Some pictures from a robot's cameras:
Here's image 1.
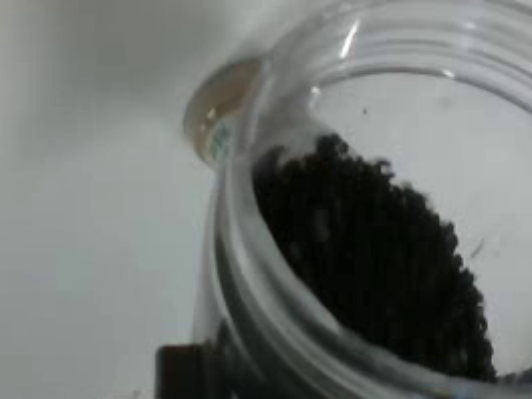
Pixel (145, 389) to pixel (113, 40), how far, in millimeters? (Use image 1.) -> 182 mm
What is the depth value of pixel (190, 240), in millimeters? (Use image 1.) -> 423 mm
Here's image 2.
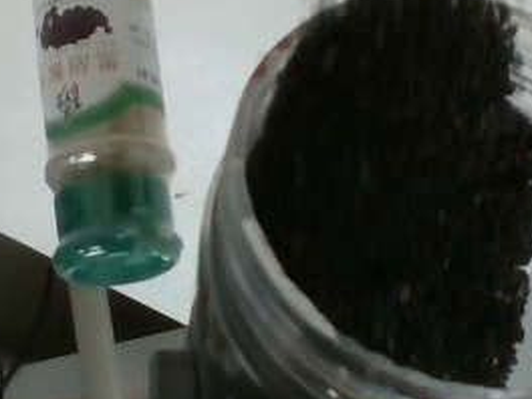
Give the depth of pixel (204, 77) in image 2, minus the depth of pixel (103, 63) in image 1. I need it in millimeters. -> 124 mm
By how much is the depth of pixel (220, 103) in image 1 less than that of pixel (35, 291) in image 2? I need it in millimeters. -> 1183 mm
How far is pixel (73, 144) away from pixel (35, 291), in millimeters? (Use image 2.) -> 1242 mm
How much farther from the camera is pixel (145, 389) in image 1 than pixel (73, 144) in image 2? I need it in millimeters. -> 136 mm
